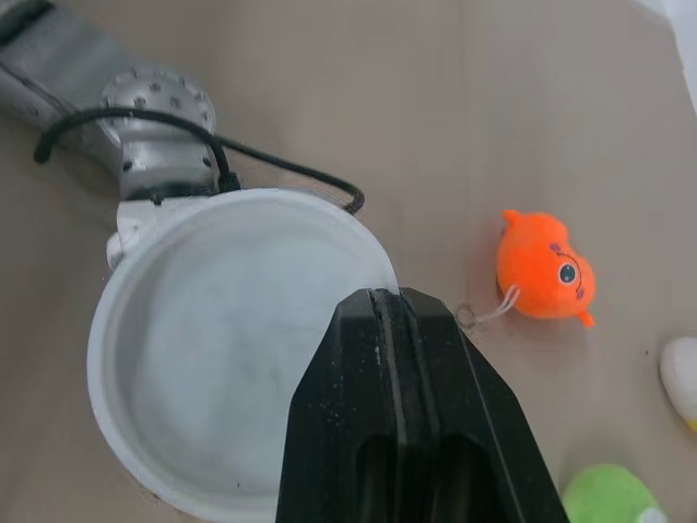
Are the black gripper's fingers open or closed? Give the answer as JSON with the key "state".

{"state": "closed"}

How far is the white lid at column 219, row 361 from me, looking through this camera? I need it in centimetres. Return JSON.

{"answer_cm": 10.5}

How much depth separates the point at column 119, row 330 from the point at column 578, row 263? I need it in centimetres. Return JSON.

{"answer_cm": 21.6}

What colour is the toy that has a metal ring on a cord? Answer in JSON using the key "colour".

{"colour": "orange"}

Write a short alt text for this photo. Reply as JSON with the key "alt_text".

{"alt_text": "A robot gripper beside a round white dish-like object, with small toys lying on a plain surface"}

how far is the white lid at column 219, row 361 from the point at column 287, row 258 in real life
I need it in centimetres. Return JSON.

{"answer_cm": 3.1}

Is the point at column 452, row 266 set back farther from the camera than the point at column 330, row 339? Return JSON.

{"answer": true}

